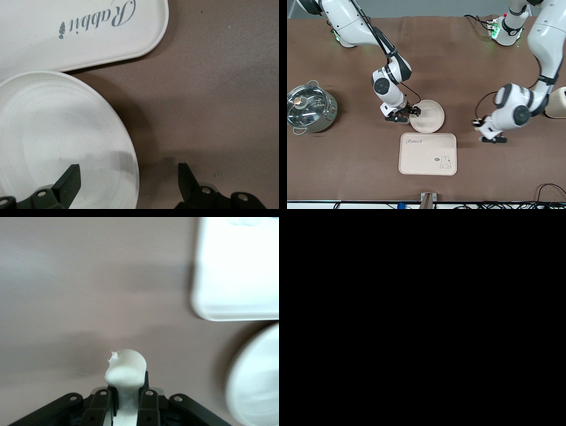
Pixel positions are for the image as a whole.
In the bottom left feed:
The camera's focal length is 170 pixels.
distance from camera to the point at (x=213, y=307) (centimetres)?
Approx. 23.5 cm.
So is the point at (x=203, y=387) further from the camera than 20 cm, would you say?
Yes.
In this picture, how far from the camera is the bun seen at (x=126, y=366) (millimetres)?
Approx. 126 mm.
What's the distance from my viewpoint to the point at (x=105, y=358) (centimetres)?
Approx. 23.0 cm.
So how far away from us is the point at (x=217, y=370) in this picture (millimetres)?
Approx. 273 mm.
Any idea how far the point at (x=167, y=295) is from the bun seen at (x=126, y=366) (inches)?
Approx. 5.0 in.
